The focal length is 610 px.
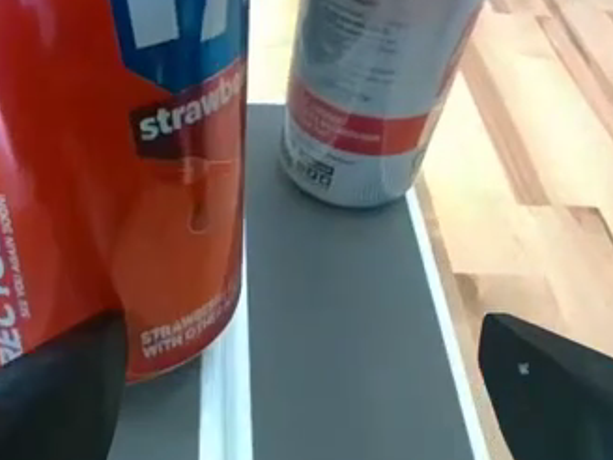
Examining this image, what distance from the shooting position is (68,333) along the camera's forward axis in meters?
0.09

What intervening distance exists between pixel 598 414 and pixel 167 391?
0.09 meters

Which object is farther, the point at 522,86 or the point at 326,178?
the point at 522,86

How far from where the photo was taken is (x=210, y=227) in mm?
107

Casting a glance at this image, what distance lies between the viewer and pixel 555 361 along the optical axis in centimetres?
8.8

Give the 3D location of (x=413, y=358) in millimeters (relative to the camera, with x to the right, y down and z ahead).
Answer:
(34, 41, 200)

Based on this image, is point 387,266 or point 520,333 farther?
point 387,266

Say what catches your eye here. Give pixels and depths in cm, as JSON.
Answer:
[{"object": "grey-and-red slim can", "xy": [385, 40], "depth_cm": 17.7}, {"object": "red Fanta can", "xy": [49, 113], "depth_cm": 8.0}]

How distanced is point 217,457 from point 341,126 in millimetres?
114

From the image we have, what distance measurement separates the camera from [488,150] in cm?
33.6

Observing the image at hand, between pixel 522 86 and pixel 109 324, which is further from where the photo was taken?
pixel 522 86

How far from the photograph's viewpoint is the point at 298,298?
206 mm

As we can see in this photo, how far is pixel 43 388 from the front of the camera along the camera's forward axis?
0.235ft

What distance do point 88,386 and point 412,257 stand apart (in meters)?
0.16

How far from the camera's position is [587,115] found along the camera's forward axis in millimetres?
371

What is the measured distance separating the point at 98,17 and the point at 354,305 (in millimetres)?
150

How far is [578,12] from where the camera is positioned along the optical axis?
0.45 m

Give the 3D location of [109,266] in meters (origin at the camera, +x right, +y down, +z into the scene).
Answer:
(-0.033, 0.006, 0.098)
